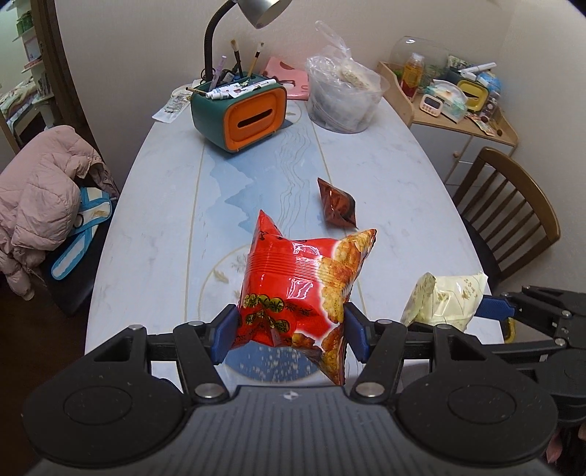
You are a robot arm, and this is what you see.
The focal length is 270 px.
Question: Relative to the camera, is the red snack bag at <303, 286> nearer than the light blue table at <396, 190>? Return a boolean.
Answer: true

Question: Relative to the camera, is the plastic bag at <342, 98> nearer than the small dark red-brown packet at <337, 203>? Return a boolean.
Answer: false

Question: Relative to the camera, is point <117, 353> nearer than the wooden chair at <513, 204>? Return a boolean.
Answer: true

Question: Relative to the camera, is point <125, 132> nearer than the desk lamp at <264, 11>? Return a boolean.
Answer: false

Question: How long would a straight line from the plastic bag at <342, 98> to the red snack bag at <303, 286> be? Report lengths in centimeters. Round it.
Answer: approx. 64 cm

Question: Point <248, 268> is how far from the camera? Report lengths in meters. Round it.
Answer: approx. 0.15 m

